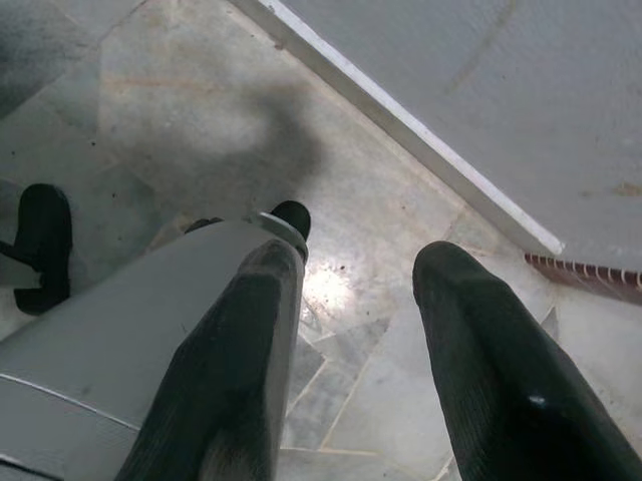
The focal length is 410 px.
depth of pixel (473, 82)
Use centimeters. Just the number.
38.2

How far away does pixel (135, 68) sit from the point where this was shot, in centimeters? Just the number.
61.4

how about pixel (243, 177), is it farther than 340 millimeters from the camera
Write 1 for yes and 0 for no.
1

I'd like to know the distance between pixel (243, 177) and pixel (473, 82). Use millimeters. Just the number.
364

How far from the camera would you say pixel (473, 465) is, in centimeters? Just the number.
6.8

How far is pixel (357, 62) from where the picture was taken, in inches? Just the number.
20.2

